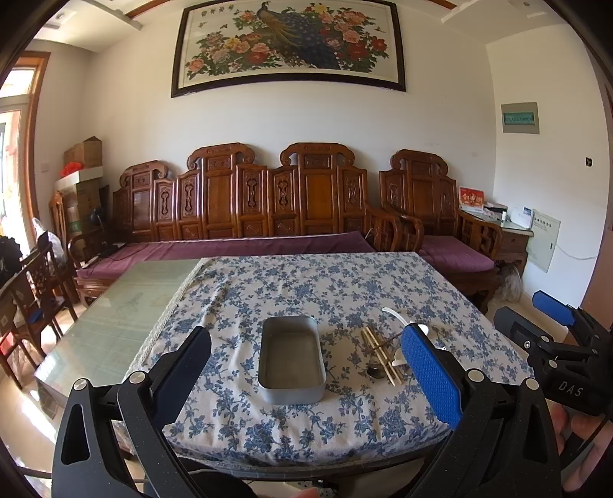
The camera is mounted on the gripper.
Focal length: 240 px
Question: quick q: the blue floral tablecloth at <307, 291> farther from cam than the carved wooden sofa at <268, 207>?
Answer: nope

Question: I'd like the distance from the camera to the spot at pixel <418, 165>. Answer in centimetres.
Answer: 156.4

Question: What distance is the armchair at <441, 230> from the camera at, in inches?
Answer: 65.1

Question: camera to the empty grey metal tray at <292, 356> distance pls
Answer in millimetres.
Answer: 492

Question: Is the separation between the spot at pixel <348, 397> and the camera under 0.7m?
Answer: yep

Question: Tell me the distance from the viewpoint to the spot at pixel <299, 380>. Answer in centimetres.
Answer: 43.2

